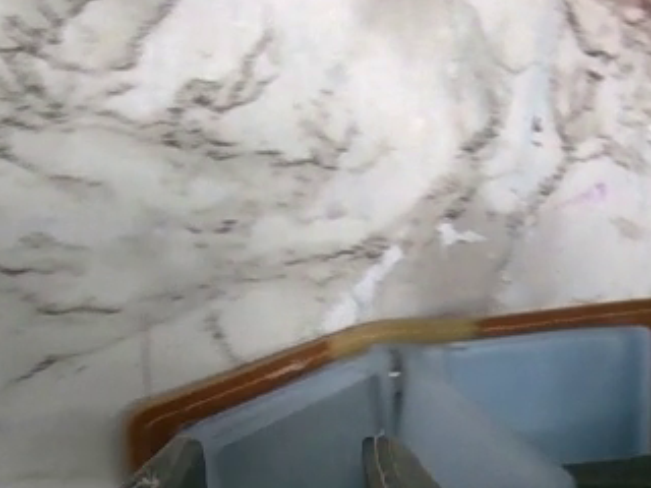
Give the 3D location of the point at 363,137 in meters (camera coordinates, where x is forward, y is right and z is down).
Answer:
(0.222, 0.009, -0.026)

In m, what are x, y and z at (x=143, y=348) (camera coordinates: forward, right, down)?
(0.189, -0.039, 0.023)

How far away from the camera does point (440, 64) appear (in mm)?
237

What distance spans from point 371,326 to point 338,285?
0.054 ft

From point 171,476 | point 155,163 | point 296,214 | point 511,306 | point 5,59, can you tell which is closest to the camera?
point 171,476

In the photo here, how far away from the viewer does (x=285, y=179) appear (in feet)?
0.69

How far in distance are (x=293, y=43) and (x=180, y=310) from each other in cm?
6.6

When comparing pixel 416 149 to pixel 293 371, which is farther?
pixel 416 149

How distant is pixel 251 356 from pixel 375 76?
0.248 feet

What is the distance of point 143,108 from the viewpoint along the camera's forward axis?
0.18m

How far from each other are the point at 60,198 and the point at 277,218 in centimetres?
5.3

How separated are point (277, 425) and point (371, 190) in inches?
2.53

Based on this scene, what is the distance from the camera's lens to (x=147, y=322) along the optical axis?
19.0 cm

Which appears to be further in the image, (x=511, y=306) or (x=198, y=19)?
(x=511, y=306)

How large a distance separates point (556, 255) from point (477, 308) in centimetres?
3.8

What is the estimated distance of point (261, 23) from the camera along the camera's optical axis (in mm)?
201

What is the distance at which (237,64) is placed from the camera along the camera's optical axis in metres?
0.20

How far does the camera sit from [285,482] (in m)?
0.21

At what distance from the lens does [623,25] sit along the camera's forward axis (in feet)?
0.93

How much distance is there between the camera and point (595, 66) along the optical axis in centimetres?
27.8

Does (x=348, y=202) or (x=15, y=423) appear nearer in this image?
(x=15, y=423)

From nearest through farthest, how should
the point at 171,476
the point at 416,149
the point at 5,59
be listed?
the point at 171,476, the point at 5,59, the point at 416,149

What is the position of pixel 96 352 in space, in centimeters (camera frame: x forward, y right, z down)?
(18.3, -4.8, 2.3)
